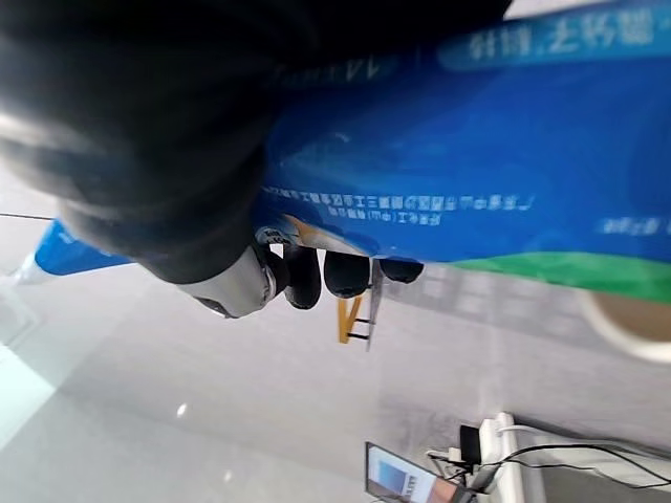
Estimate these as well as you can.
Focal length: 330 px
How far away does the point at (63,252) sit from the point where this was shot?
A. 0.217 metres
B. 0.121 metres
B
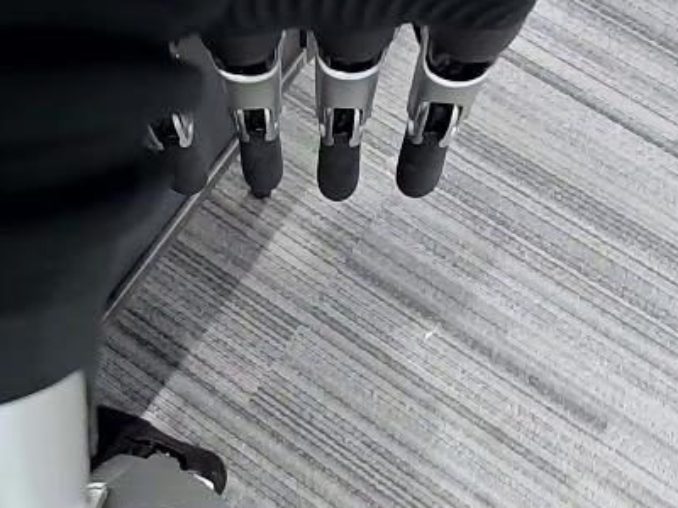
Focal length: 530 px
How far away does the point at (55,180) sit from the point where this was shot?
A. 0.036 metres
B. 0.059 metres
B
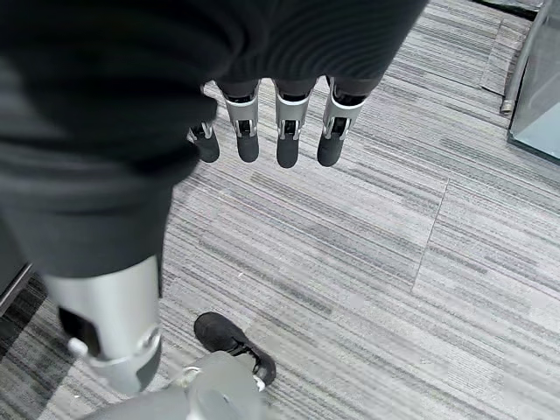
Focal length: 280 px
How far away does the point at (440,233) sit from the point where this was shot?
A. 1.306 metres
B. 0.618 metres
B
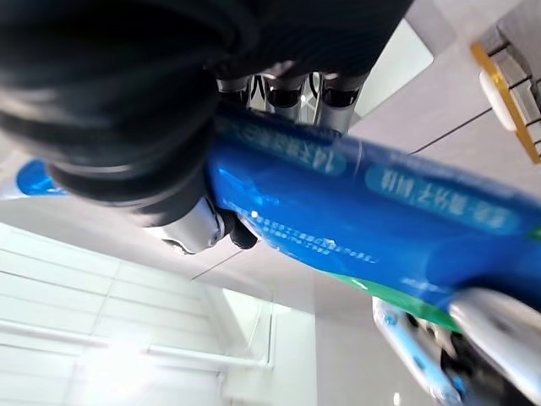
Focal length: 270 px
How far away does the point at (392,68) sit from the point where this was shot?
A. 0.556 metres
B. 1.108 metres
A
